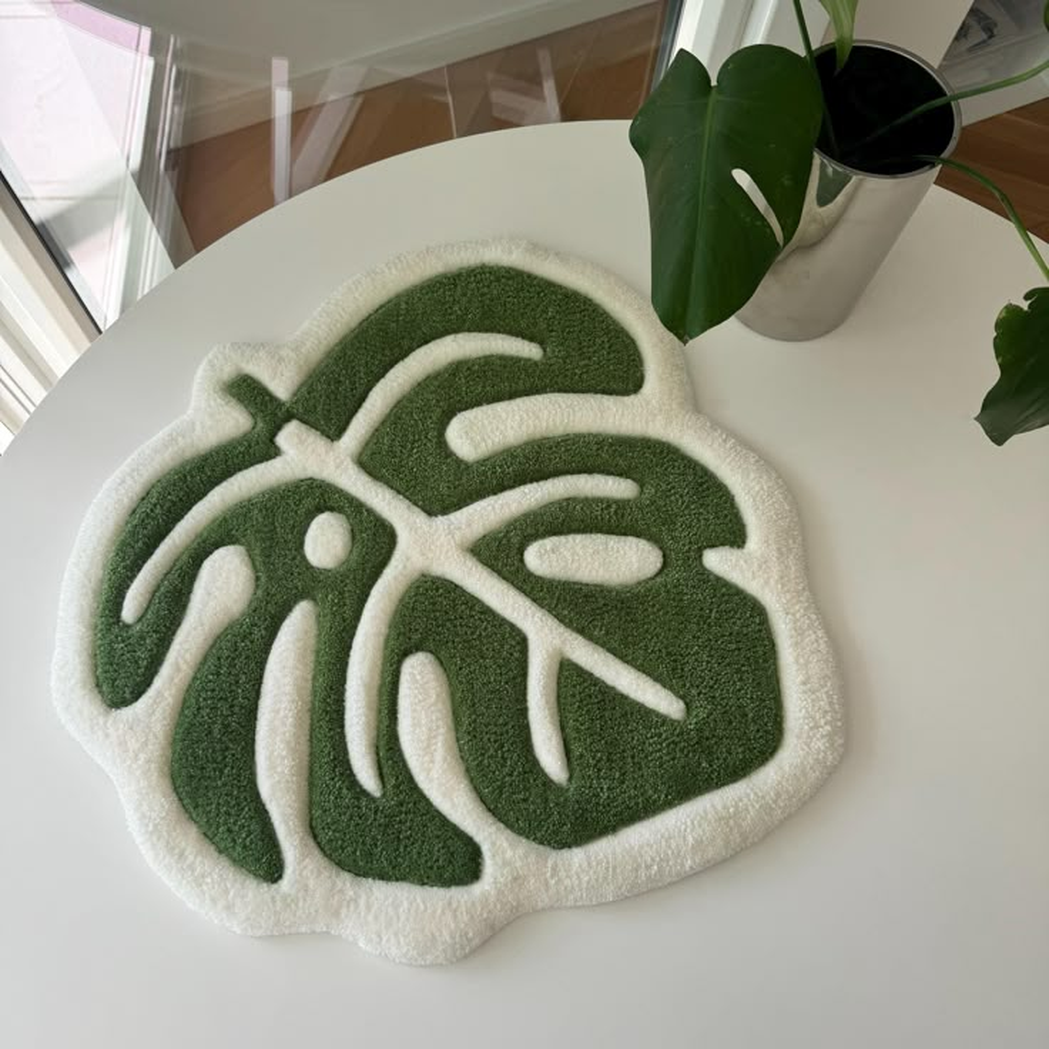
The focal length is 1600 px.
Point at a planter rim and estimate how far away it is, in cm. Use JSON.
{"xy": [941, 86], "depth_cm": 108.3}
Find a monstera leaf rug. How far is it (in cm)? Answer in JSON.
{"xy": [448, 619], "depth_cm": 108.6}
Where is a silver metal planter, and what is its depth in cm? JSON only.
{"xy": [840, 240], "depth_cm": 110.0}
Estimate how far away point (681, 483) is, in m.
1.127
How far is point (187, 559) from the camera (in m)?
1.098
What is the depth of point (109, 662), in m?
1.068
